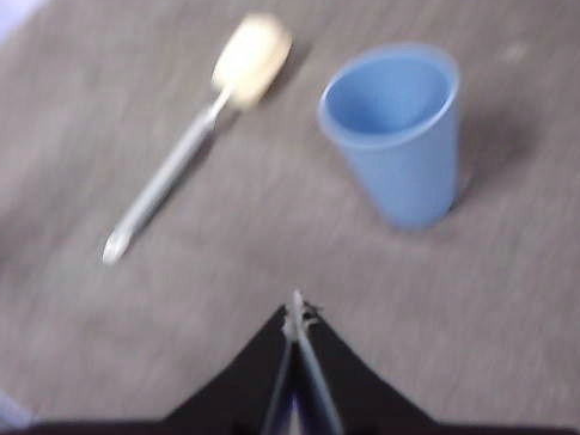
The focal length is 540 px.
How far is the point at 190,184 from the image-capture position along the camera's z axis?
0.493m

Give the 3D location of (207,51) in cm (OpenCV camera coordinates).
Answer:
(-9.3, -18.8, 61.2)

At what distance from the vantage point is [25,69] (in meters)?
0.739

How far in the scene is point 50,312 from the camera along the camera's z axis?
45.9 centimetres

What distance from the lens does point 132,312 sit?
1.411ft

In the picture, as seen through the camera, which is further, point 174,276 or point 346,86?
point 174,276

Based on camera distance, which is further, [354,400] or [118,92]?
[118,92]

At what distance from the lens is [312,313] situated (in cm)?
12.5

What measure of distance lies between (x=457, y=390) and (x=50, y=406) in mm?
292

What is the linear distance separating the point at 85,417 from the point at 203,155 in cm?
24.4

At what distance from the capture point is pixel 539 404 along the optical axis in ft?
0.972

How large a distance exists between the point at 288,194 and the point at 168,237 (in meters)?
0.111

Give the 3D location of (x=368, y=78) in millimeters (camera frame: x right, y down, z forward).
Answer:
(53, -94, 361)

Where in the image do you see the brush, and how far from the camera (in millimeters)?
(193,149), 515 millimeters

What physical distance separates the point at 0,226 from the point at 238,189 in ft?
0.860

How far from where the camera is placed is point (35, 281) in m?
0.488

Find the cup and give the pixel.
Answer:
(397, 133)

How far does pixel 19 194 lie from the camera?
0.572 metres
